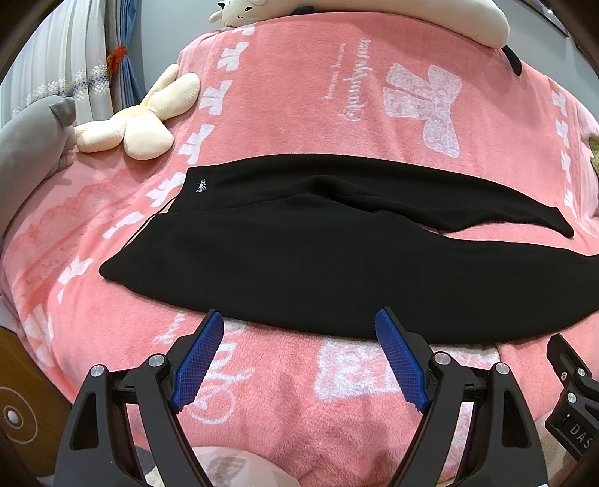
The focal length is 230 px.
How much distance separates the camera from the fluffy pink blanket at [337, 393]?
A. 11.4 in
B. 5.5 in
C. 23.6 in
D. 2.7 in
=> B.
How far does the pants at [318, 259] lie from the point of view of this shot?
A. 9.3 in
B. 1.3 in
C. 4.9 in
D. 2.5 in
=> A.
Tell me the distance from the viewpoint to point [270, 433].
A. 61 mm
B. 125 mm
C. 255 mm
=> B.
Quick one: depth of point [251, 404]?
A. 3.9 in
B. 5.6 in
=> B.
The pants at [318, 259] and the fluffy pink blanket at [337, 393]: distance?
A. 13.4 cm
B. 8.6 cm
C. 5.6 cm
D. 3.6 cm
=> A.
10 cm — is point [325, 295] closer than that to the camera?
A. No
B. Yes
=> A.
